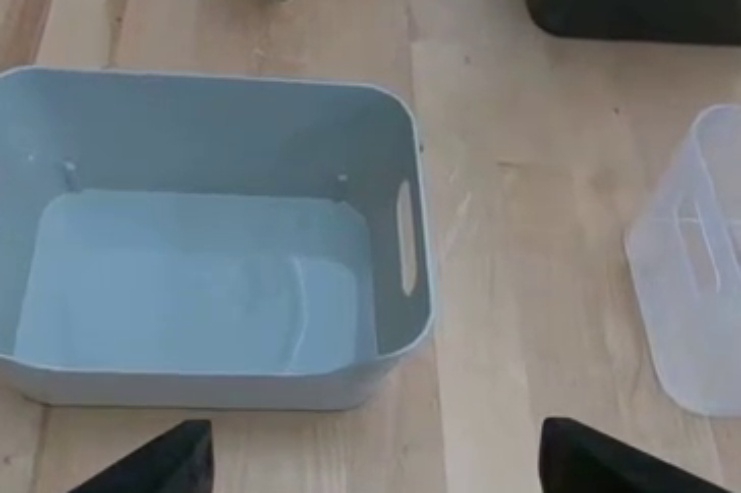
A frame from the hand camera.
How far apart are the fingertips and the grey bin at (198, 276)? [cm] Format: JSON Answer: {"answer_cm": 25}
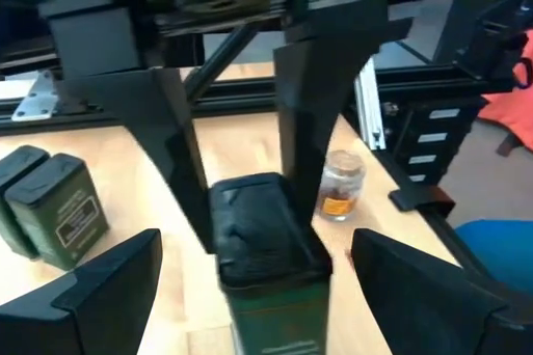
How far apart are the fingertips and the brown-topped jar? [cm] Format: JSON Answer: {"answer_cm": 21}
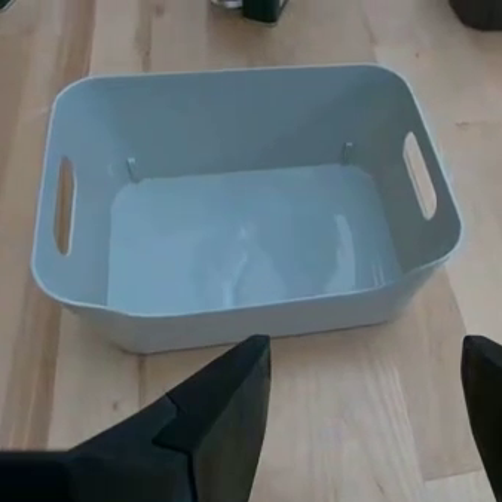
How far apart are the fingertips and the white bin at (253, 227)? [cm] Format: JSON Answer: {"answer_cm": 22}
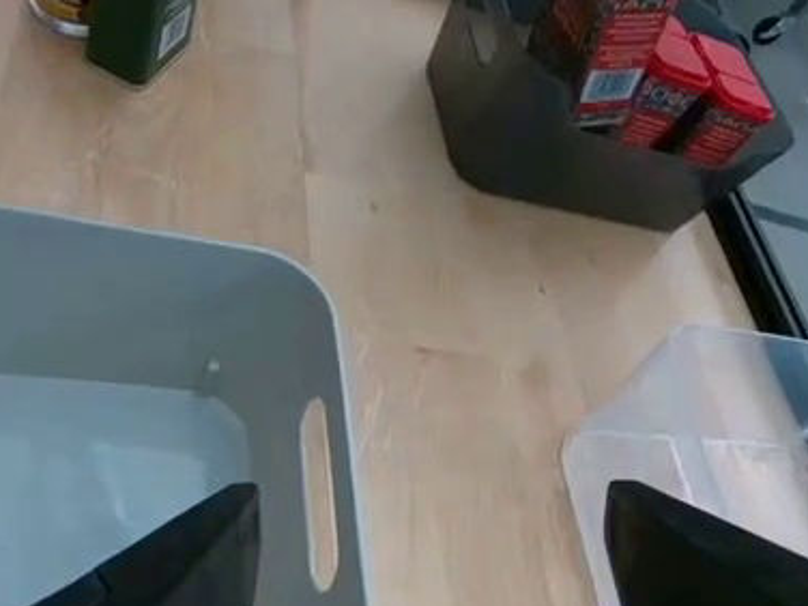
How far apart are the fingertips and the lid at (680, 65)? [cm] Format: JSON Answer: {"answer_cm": 37}
